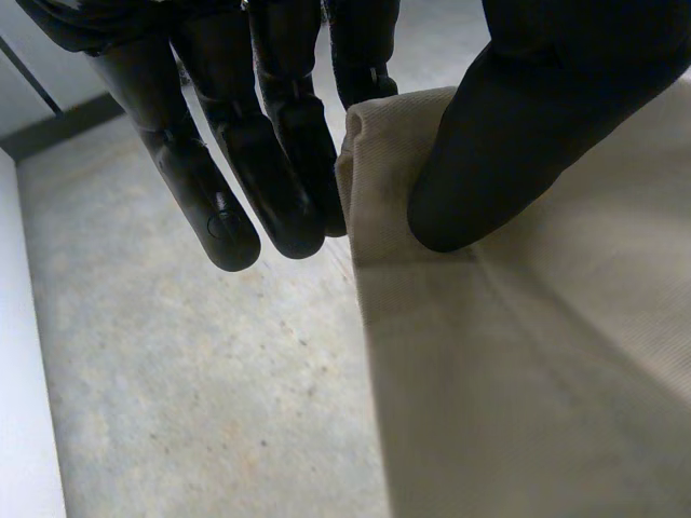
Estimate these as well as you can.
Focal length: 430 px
Point 183,446 sits 0.65m from the camera.
Point 190,405 is at a depth of 0.69m.
The depth of point 113,342 is 0.77m.
Point 36,75 lies at roughly 1.01m from the camera.
Point 209,444 lies at roughly 0.65m from the camera.
In this image, the depth of point 147,473 is roughly 0.64m.
The distance between the lens and point 92,298 is 0.84m.
